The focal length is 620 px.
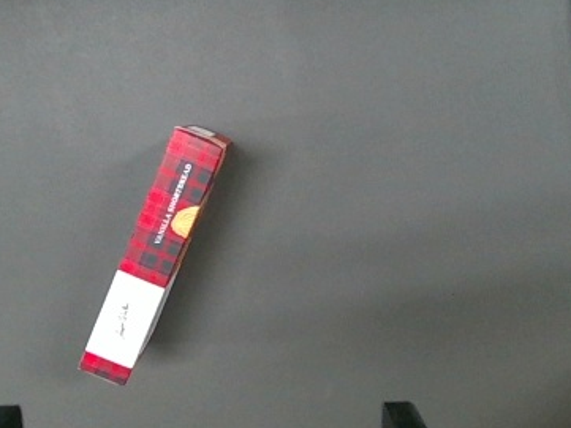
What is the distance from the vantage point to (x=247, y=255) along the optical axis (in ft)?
1.860

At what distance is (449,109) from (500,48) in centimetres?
6.8

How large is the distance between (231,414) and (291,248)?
17.3cm

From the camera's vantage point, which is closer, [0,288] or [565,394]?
[0,288]

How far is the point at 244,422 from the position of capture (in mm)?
592

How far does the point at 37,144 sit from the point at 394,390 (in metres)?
0.410

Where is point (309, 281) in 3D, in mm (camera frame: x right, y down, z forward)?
(21, 63, 573)

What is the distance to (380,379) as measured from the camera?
23.36 inches

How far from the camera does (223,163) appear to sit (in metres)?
0.552

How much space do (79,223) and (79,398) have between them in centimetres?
17.3

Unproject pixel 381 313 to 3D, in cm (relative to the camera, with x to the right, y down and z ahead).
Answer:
(8.9, 9.3, 58.2)

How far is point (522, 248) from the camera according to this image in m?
0.578

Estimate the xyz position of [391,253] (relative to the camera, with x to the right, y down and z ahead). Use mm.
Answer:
(96, 36, 573)

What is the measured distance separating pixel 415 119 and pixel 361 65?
68mm

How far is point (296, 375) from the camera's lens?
588 mm

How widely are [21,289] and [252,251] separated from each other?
22.1 cm

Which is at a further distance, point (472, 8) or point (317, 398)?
point (317, 398)

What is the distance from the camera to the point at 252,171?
1.823 ft

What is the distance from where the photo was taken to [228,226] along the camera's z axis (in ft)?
1.845

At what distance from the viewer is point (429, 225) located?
0.570 m
